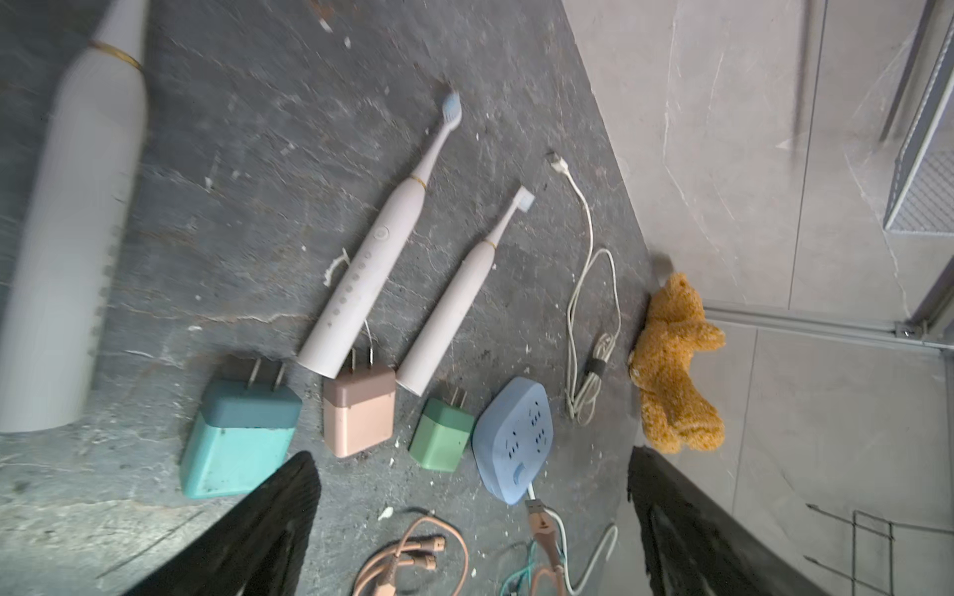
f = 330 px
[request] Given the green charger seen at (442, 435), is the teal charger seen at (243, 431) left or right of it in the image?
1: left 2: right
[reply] 1
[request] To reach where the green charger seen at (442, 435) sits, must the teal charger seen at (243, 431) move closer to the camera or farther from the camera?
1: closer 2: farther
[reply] 2
